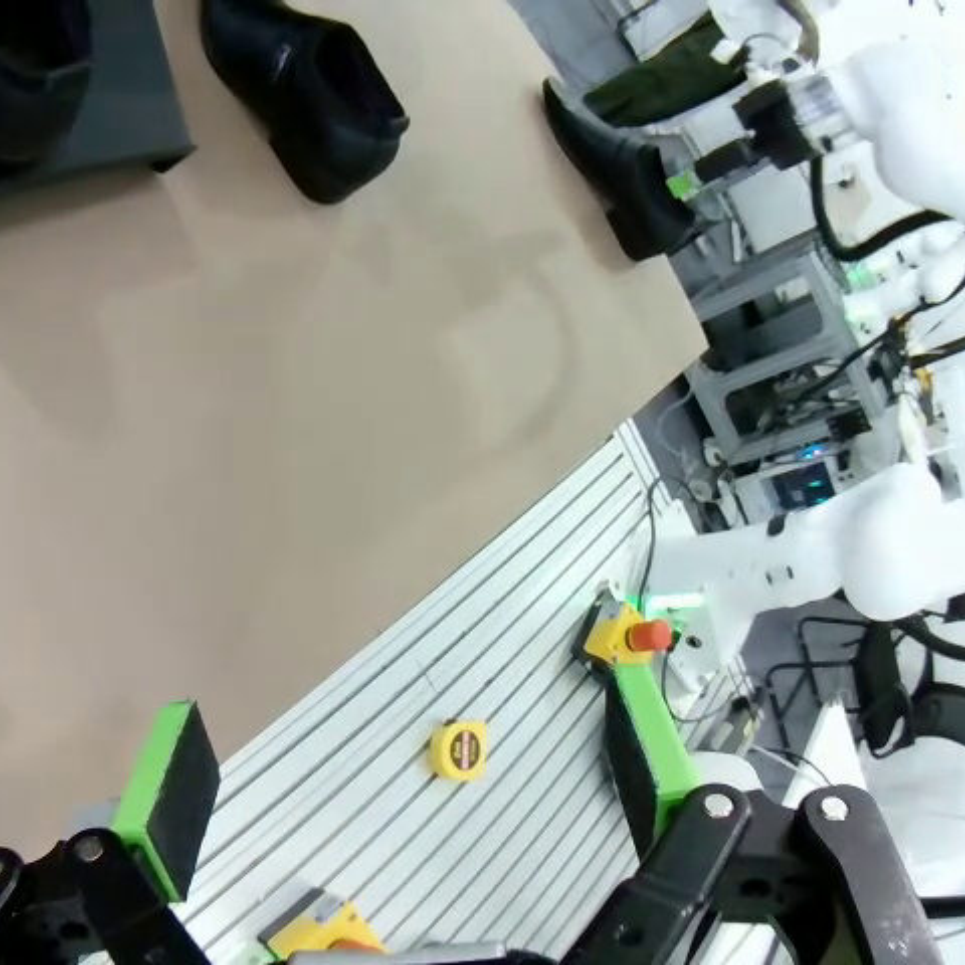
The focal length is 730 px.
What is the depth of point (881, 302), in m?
2.049
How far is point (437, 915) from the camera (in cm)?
64.6
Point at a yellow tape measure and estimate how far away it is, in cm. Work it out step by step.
Location: (455, 750)
Edge pixels: (458, 720), (458, 779)
Apparent size = 779 - 720 = 59 px
Real size ≈ 5.8 cm
Distance from the camera = focal length * real size / apparent size = 730 * 5.8 / 59 = 71.8 cm
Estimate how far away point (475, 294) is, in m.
0.669
